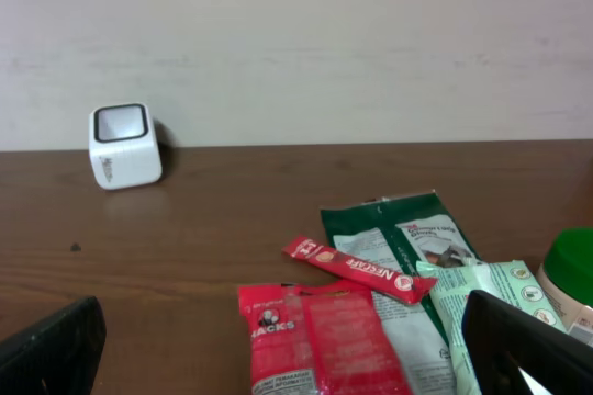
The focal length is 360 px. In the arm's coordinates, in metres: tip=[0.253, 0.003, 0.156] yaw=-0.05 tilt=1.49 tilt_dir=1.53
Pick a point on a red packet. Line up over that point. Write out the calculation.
Red packet: at (320, 340)
Going straight down, the gripper lands: below the image
Gap right in the image ~ 0.022 m
Gap up in the image ~ 0.101 m
Image right, in the arm's axes = (cos(yaw), sin(yaw)) = (cos(-0.05), sin(-0.05)) = (0.999, -0.050)
Image up, in the arm's axes = (-sin(yaw), cos(yaw)) = (0.050, 0.999)
Move = gap right * image right + gap up * image up = 0.022 * (0.999, -0.050) + 0.101 * (0.050, 0.999) = (0.027, 0.100) m
Goal = tip + move = (0.253, 0.003) + (0.027, 0.100) = (0.280, 0.103) m
Length of the move = sqrt(0.027**2 + 0.100**2) = 0.104 m
Lined up before moving (within 0.02 m)? 0.104 >= 0.02, so no
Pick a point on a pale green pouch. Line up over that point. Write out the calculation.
Pale green pouch: at (503, 281)
Going straight down, the gripper lands: below the image
Gap right in the image ~ 0.164 m
Gap up in the image ~ 0.137 m
Image right, in the arm's axes = (cos(yaw), sin(yaw)) = (cos(-0.05), sin(-0.05)) = (0.999, -0.050)
Image up, in the arm's axes = (-sin(yaw), cos(yaw)) = (0.050, 0.999)
Move = gap right * image right + gap up * image up = 0.164 * (0.999, -0.050) + 0.137 * (0.050, 0.999) = (0.171, 0.129) m
Goal = tip + move = (0.253, 0.003) + (0.171, 0.129) = (0.424, 0.132) m
Length of the move = sqrt(0.171**2 + 0.129**2) = 0.214 m
Lined up before moving (within 0.02 m)? 0.214 >= 0.02, so no
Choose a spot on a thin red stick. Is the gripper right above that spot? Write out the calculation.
Thin red stick: at (358, 263)
Going straight down, the gripper lands: below the image
Gap right in the image ~ 0.066 m
Gap up in the image ~ 0.191 m
Image right, in the arm's axes = (cos(yaw), sin(yaw)) = (cos(-0.05), sin(-0.05)) = (0.999, -0.050)
Image up, in the arm's axes = (-sin(yaw), cos(yaw)) = (0.050, 0.999)
Move = gap right * image right + gap up * image up = 0.066 * (0.999, -0.050) + 0.191 * (0.050, 0.999) = (0.075, 0.188) m
Goal = tip + move = (0.253, 0.003) + (0.075, 0.188) = (0.328, 0.191) m
Length of the move = sqrt(0.075**2 + 0.188**2) = 0.202 m
Lined up (within 0.02 m)? 0.202 >= 0.02, so no
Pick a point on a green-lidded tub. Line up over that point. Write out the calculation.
Green-lidded tub: at (589, 269)
Going straight down, the gripper lands: below the image
Gap right in the image ~ 0.198 m
Gap up in the image ~ 0.113 m
Image right, in the arm's axes = (cos(yaw), sin(yaw)) = (cos(-0.05), sin(-0.05)) = (0.999, -0.050)
Image up, in the arm's axes = (-sin(yaw), cos(yaw)) = (0.050, 0.999)
Move = gap right * image right + gap up * image up = 0.198 * (0.999, -0.050) + 0.113 * (0.050, 0.999) = (0.203, 0.103) m
Goal = tip + move = (0.253, 0.003) + (0.203, 0.103) = (0.456, 0.106) m
Length of the move = sqrt(0.203**2 + 0.103**2) = 0.228 m
Lined up before moving (within 0.02 m)? 0.228 >= 0.02, so no
